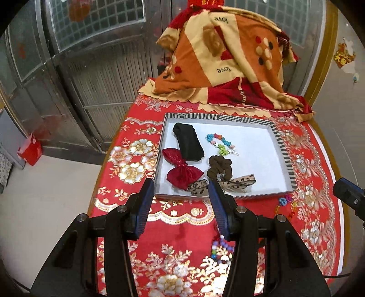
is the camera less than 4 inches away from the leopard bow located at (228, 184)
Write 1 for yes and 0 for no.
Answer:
0
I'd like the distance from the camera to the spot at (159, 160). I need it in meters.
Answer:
0.311 meters.
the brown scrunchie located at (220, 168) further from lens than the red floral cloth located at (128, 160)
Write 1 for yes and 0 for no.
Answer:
0
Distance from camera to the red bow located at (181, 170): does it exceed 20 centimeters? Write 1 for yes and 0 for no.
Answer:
1
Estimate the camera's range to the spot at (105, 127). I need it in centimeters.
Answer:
That's 107.9 centimeters.
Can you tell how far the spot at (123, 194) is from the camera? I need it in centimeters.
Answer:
Close to 28.1 centimeters.
